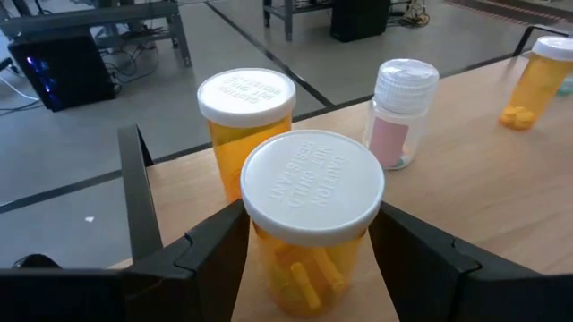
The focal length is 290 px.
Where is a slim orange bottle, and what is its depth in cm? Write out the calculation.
Pixel: (247, 95)
Edge pixels: (212, 141), (291, 117)
Apparent size = √((291 - 212)² + (141 - 117)²) = 83 px
Actual size ≈ 3.9 cm
Depth = focal length × actual size / apparent size = 290 × 3.9 / 83 = 13.6 cm
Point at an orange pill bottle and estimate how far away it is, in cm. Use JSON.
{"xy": [313, 175], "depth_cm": 8.6}
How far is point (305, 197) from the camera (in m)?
0.08
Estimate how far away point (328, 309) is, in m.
0.12
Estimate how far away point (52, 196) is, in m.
1.58
